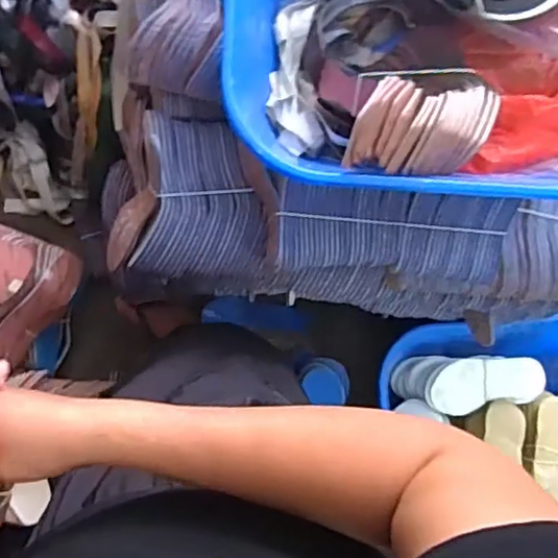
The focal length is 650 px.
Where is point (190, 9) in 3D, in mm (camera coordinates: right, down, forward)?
(-127, -373, 901)

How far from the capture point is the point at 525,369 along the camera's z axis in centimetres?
135.9

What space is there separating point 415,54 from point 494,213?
24.8cm

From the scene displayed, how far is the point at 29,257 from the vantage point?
1.048m

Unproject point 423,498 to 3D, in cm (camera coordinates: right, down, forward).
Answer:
(7.5, 11.6, 35.1)

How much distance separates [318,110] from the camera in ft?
2.890

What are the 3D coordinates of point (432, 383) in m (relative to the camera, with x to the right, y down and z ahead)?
(0.299, 0.209, 1.329)

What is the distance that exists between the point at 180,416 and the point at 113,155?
2.865 feet

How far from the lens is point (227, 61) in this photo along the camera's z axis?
74.2 centimetres

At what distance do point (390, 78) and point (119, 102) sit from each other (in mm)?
585

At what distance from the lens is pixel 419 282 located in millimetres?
1009

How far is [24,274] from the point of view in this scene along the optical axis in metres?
1.036

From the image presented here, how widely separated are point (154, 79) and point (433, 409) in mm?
832

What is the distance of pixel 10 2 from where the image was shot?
1110 millimetres

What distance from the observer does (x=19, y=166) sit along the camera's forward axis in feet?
4.212

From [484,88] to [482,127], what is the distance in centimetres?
6.0

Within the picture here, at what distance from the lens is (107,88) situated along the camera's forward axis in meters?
1.146

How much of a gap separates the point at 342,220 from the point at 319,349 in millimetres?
497
